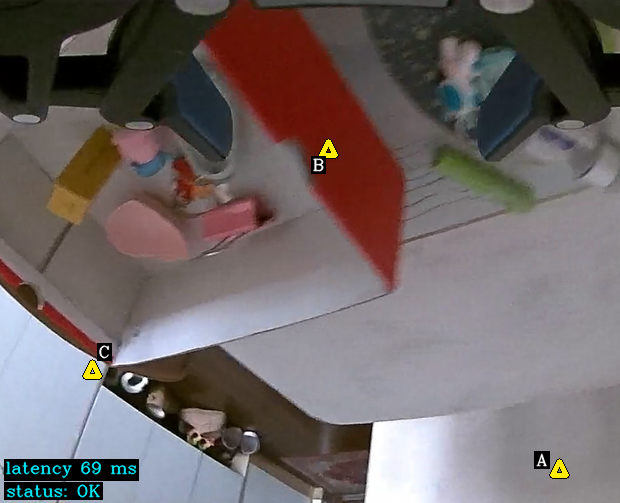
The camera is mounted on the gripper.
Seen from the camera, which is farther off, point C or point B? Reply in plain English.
Looking at point C and point B, the one further back is point C.
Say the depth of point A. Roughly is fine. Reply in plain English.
In this image, the depth of point A is roughly 102 centimetres.
